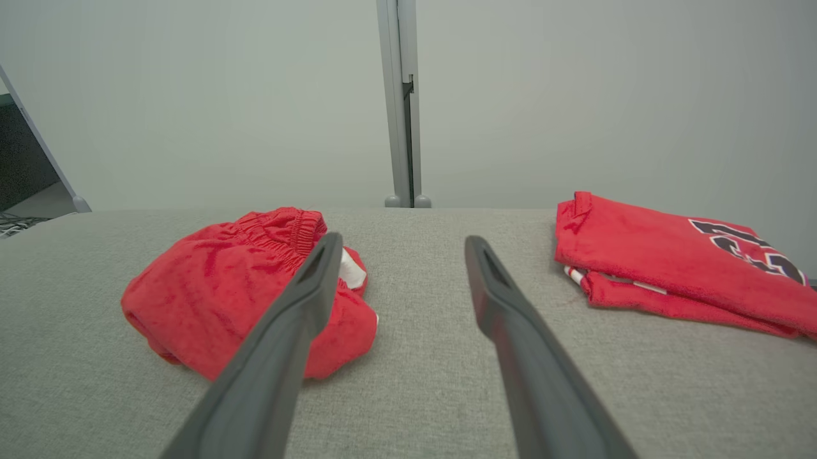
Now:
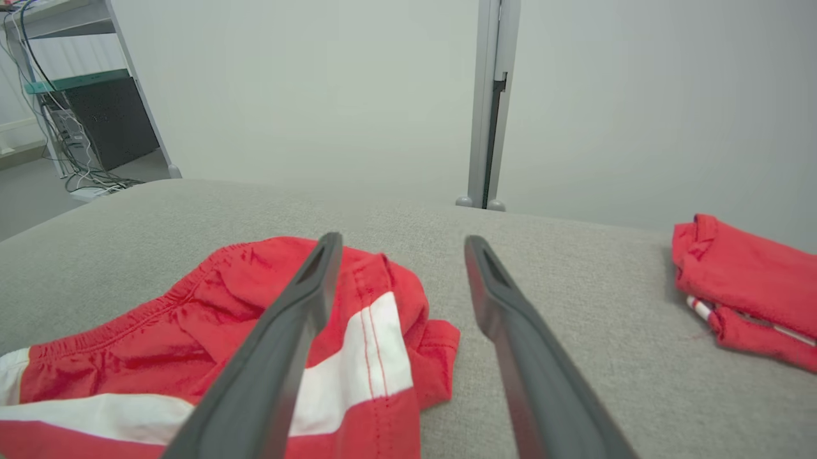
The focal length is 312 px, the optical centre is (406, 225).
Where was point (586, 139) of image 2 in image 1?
[492, 132]
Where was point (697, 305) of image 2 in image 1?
[572, 272]
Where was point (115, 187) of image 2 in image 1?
[14, 229]
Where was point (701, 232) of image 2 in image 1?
[579, 207]
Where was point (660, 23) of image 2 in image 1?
[540, 22]
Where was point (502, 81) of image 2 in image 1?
[409, 83]
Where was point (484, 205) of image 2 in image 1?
[411, 202]
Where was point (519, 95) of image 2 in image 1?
[428, 97]
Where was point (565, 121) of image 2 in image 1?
[471, 116]
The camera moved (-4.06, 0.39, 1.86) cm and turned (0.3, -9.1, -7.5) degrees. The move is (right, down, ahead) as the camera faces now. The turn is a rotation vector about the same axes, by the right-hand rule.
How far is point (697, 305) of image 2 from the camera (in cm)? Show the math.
Same point in image 1: (572, 272)
Lens distortion: too large to triangulate
Depth ≈ 22.9 cm
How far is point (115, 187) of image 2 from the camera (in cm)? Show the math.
Same point in image 1: (14, 229)
Lens distortion: too large to triangulate
Depth ≈ 150.8 cm
